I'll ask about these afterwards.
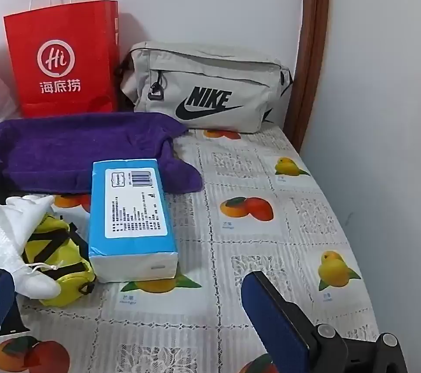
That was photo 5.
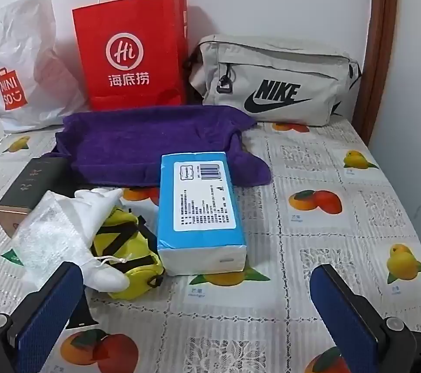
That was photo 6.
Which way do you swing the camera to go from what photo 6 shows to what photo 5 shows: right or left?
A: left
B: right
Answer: B: right
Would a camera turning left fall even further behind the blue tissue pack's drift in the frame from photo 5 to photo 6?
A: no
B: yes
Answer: B: yes
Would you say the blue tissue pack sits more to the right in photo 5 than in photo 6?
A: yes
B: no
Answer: B: no
